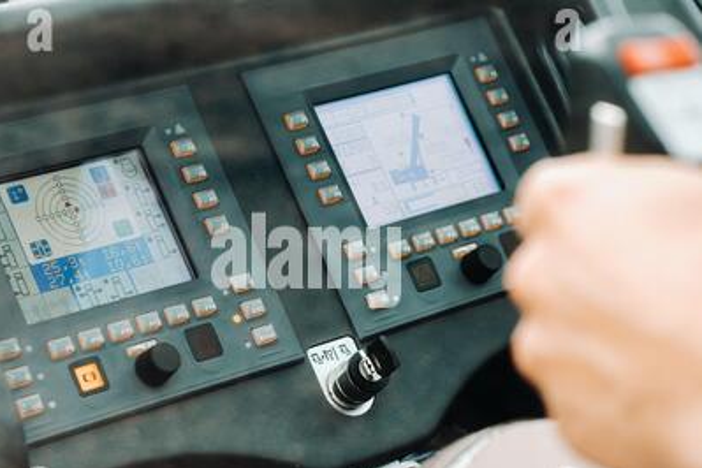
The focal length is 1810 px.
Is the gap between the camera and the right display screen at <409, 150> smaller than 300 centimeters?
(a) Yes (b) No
(a)
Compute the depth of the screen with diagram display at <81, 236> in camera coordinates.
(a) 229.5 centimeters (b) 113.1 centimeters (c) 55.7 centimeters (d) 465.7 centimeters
(b)
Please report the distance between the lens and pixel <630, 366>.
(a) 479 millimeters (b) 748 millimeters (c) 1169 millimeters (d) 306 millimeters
(b)
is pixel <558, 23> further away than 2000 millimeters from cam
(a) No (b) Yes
(a)
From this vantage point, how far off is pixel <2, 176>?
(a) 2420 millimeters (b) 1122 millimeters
(b)
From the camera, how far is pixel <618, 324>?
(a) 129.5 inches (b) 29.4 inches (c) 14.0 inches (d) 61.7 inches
(b)
